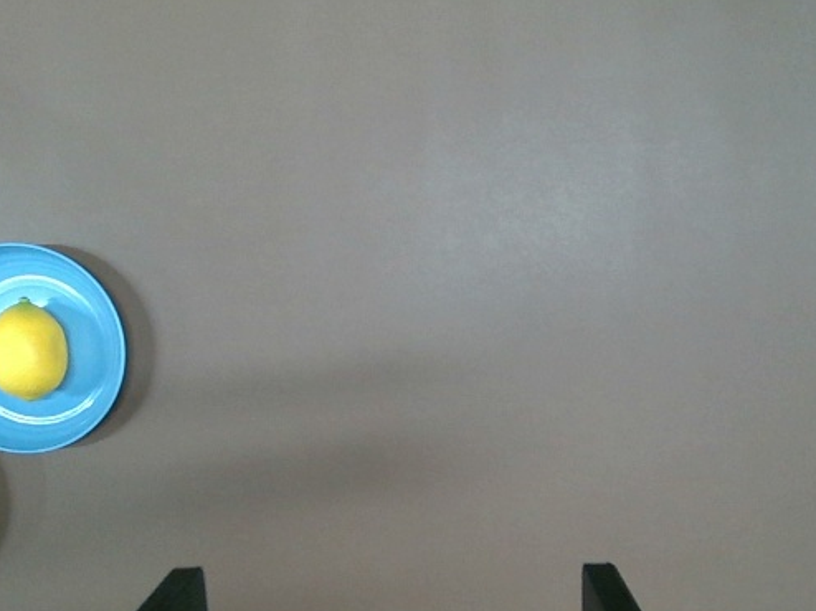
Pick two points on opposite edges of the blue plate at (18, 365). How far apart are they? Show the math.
Actual size ≈ 19.5 cm
Edge pixels: (18, 245), (18, 451)
Apparent size = 451 − 245 = 206 px
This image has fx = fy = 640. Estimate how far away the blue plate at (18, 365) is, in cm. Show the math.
Distance = focal length × actual size ÷ apparent size = 640 × 19.5 ÷ 206 = 60.6 cm
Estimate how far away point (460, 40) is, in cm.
58.3
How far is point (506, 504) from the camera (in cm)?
62.7
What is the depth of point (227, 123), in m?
0.591
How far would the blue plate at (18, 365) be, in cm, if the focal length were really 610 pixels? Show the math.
Distance = focal length × actual size ÷ apparent size = 610 × 19.5 ÷ 206 = 57.7 cm
